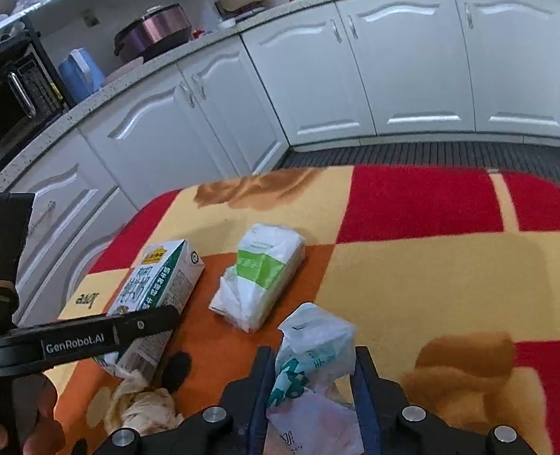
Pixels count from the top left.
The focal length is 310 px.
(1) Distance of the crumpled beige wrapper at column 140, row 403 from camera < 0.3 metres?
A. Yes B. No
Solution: A.
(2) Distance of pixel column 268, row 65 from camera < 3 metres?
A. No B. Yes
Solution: B.
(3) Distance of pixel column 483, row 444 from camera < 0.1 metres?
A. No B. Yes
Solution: B.
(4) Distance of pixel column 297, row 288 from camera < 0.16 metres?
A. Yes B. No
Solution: B.
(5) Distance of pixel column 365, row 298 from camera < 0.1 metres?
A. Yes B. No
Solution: B.
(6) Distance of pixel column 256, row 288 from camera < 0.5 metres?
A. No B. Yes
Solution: B.
